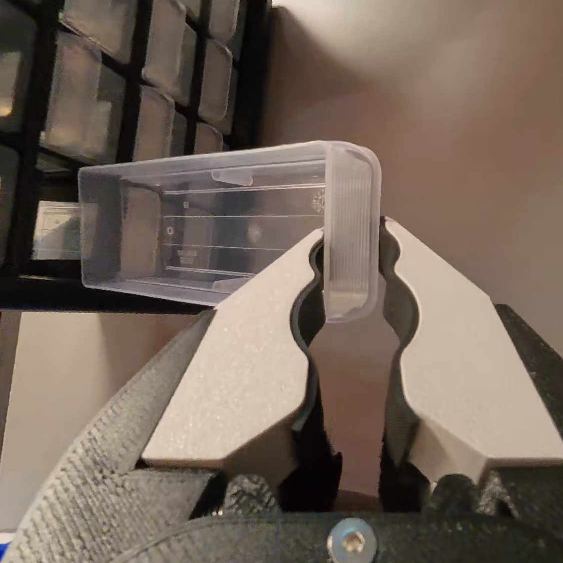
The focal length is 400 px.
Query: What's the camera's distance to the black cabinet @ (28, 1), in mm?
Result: Somewhere near 197 mm.
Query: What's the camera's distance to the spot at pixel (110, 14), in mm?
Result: Somewhere near 228 mm.
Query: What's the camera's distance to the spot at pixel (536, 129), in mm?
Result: Somewhere near 230 mm.
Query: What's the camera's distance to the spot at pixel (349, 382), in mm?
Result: Somewhere near 280 mm.
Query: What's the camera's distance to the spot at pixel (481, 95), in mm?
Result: Somewhere near 249 mm.
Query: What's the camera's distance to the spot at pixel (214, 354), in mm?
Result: Somewhere near 87 mm.
